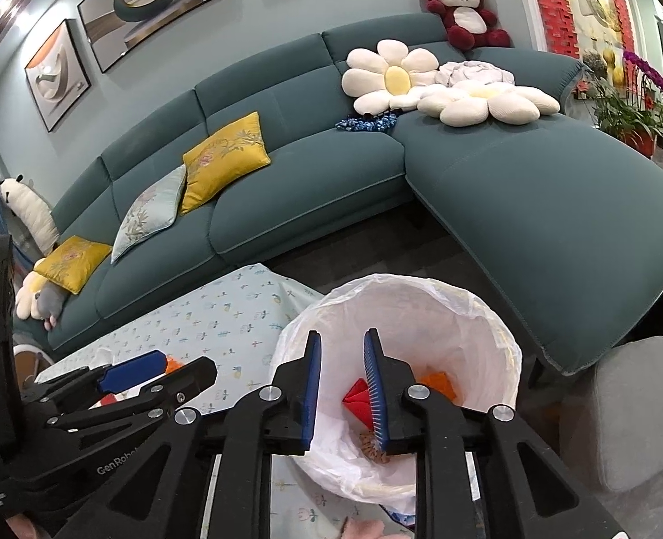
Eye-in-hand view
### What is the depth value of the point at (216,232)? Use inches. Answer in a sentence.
The range from the camera to the point at (216,232) is 34in.

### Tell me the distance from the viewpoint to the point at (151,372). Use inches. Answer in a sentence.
From the viewpoint of this photo, the point at (151,372) is 6in away.

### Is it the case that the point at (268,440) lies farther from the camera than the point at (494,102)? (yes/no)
no

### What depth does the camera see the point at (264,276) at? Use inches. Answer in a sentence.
The point at (264,276) is at a depth of 19in.

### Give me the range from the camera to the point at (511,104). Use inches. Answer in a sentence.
From the lens, the point at (511,104) is about 22in away.

